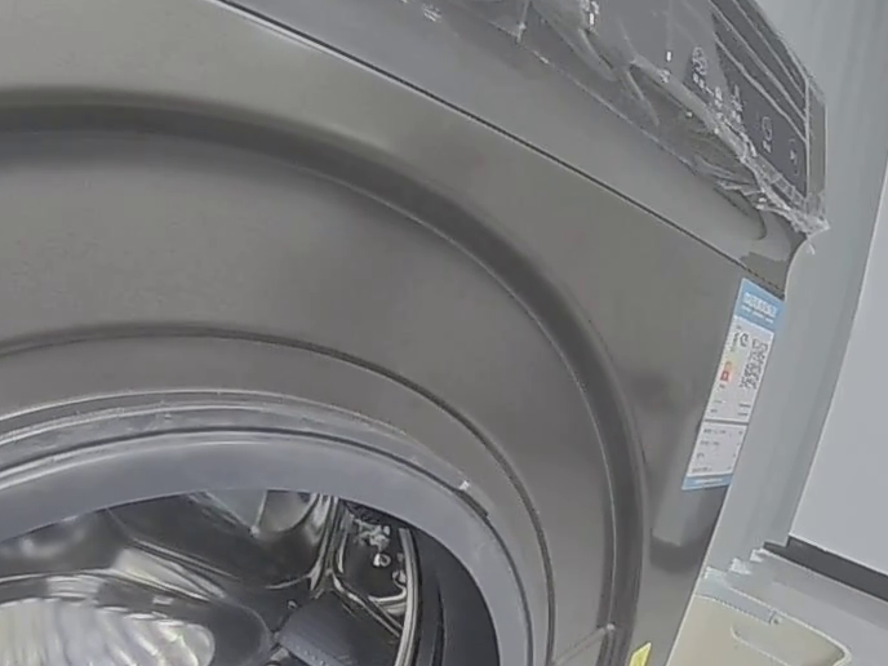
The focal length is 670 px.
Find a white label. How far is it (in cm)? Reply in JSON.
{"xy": [758, 310], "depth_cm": 34.9}
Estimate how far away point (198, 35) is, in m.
0.127
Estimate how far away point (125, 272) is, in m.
0.141
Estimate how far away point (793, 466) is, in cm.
220.5
